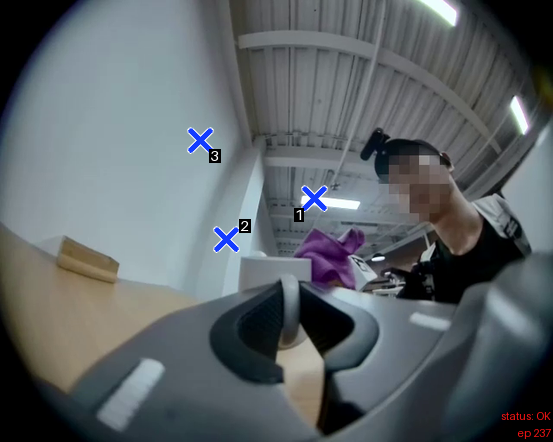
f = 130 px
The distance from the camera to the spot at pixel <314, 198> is 235.7 cm.
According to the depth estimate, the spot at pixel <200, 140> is 84.7 cm from the camera.
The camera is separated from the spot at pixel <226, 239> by 109.2 cm.
